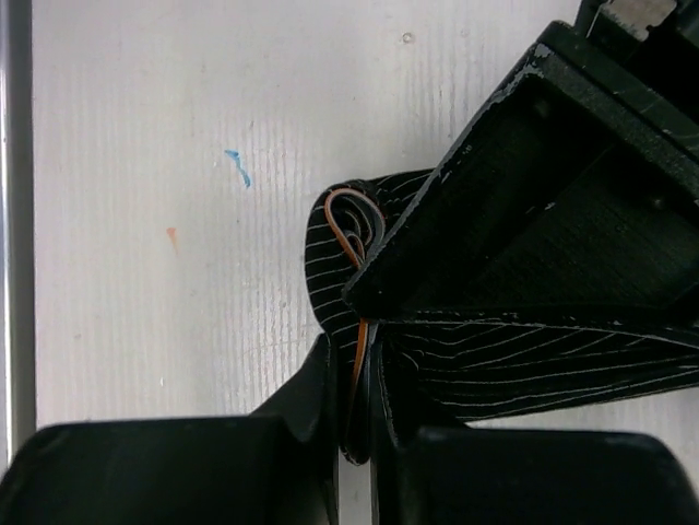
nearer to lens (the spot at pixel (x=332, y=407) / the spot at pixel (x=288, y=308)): spot at pixel (x=332, y=407)
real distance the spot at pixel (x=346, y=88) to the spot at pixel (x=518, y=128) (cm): 8.9
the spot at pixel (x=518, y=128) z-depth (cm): 9.3
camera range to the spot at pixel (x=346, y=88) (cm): 16.3
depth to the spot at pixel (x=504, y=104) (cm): 9.0
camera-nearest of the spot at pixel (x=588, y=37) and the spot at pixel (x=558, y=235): spot at pixel (x=588, y=37)
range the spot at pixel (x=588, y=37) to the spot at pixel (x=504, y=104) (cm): 1.9
